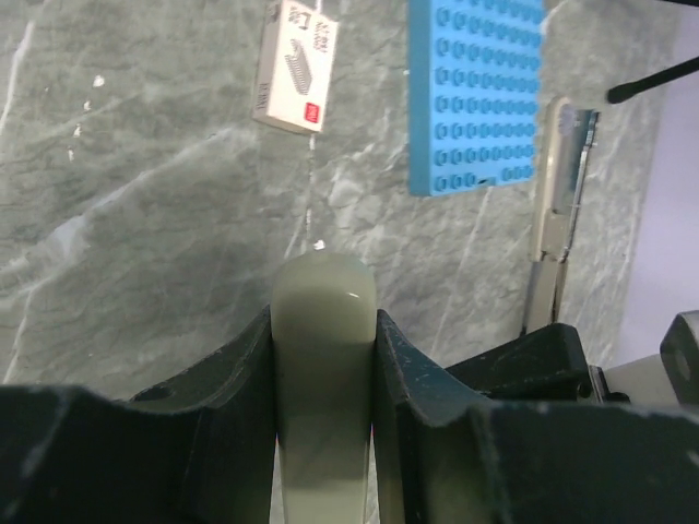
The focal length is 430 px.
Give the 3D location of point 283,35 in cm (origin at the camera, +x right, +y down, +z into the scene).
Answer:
(-2.9, -10.2, 18.9)

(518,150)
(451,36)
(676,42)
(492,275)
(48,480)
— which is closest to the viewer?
(48,480)

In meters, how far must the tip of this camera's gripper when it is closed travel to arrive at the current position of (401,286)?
0.152

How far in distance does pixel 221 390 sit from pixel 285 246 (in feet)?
0.506

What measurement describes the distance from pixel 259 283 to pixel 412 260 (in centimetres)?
11.9

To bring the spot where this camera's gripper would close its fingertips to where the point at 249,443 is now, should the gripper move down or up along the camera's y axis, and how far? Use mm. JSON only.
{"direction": "down", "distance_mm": 21}

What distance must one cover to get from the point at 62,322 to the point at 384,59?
0.213 meters

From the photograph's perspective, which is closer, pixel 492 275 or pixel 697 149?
pixel 492 275

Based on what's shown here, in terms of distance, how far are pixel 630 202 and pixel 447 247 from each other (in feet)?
1.340

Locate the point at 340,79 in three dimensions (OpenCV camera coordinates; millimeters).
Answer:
(-4, -101, 231)

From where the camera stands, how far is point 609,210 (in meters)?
0.530

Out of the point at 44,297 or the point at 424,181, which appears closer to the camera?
the point at 44,297

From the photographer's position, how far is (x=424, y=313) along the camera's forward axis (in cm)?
31.8

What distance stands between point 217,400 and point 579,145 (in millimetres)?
404

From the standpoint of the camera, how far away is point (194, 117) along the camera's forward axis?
18.6 centimetres

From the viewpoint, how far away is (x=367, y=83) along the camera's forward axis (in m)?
0.244

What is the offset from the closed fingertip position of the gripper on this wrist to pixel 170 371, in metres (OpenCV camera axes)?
(-0.077, 0.032, 0.050)

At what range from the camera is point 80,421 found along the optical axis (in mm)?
39

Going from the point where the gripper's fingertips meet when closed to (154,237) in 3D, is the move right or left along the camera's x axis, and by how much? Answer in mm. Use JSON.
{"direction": "left", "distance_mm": 78}

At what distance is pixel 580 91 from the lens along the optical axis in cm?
41.9

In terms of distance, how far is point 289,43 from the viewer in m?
0.191

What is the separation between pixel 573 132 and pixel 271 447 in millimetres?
387

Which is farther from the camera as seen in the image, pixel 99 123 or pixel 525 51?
pixel 525 51

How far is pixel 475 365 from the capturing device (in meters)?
0.185

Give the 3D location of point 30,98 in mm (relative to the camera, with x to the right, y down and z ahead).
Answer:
(-111, -58, 148)

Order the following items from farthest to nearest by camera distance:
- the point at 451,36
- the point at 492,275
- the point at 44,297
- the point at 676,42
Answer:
1. the point at 676,42
2. the point at 492,275
3. the point at 451,36
4. the point at 44,297

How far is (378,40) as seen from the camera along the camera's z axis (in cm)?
24.4
